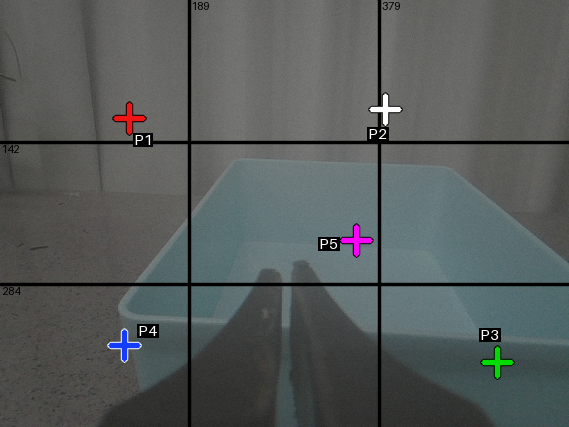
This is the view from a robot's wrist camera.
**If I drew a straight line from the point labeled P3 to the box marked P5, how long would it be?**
302 mm

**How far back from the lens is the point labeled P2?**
610 mm

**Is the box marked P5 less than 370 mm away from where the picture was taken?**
no

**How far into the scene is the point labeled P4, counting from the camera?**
334 mm

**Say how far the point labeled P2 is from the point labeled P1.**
366 mm

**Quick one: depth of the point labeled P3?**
191 mm

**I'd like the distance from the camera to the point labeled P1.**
638 mm

